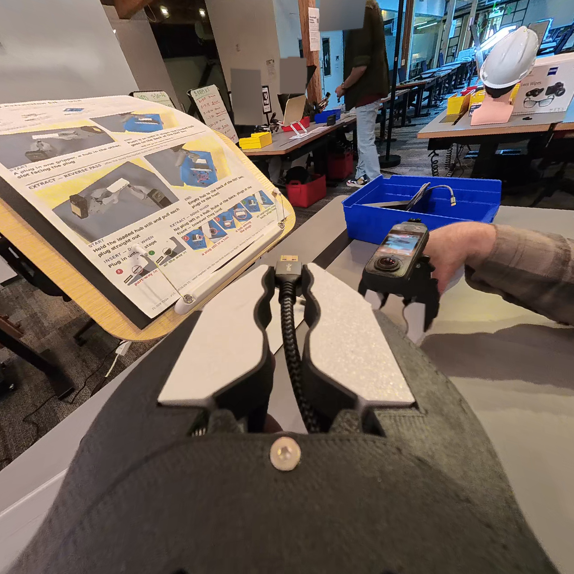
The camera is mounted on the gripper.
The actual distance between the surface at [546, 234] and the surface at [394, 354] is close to 0.384 m.
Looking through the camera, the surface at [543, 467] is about 0.249 m away.
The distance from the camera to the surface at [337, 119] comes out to 3.044 m.
